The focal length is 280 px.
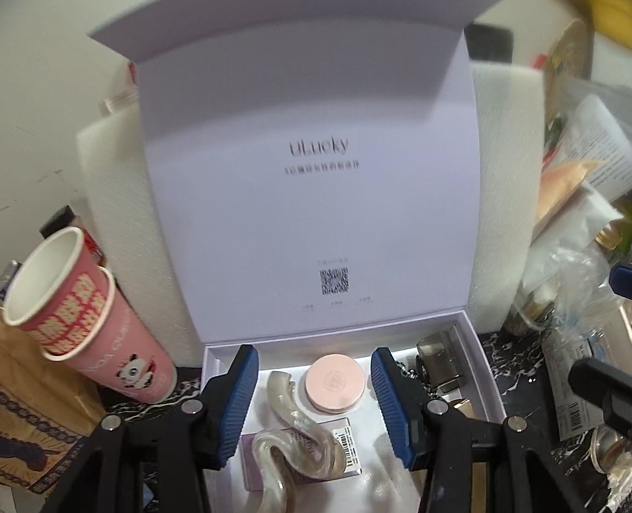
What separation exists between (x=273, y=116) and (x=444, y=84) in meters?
0.11

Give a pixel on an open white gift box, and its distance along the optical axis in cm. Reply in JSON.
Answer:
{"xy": [484, 369], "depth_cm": 18.1}

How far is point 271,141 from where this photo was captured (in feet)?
0.52

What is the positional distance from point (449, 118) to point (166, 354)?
0.31m

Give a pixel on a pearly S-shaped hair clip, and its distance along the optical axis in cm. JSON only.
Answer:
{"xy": [295, 452], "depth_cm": 15.5}

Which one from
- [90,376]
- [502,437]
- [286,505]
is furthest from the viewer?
[90,376]

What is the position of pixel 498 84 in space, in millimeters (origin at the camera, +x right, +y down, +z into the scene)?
(127, -124, 140)

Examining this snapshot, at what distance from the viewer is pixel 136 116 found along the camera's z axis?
144mm

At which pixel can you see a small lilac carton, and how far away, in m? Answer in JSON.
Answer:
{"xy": [348, 442], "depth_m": 0.184}

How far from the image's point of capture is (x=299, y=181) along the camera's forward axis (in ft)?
0.55

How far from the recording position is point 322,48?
0.14 meters

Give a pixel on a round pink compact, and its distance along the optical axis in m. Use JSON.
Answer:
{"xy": [335, 383], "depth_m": 0.216}

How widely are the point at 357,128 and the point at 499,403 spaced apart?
0.22 metres

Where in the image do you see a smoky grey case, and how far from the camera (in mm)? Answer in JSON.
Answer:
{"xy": [440, 360], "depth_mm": 199}

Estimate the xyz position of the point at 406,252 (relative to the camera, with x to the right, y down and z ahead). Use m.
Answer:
(0.063, -0.003, 0.191)

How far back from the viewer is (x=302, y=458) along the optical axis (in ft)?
0.50

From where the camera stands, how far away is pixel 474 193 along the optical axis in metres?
0.18

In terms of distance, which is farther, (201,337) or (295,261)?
(201,337)

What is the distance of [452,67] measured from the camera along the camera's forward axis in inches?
5.60

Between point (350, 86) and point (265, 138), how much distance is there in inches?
2.40

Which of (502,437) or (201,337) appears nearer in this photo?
(502,437)

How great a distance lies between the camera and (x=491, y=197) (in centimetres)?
17.9
